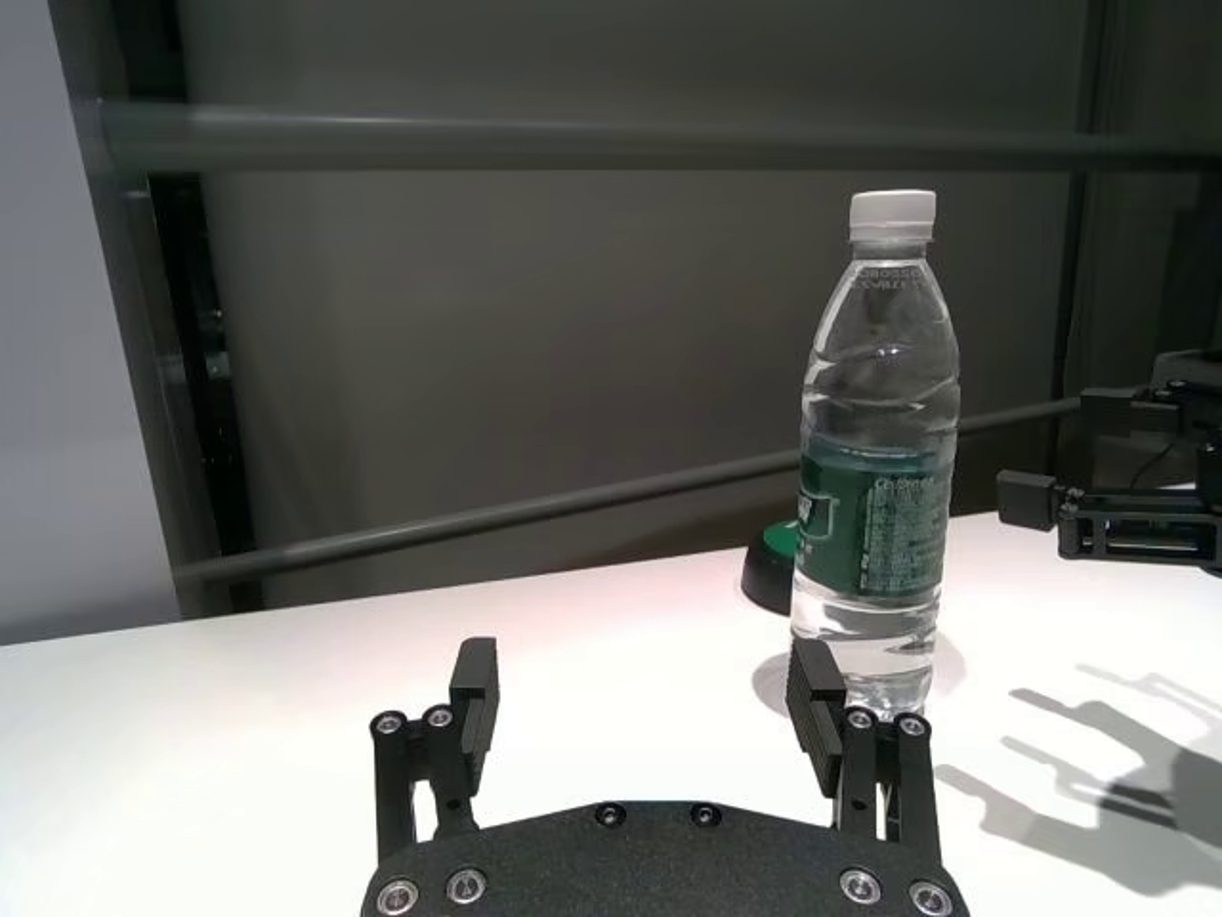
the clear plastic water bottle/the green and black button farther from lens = the green and black button
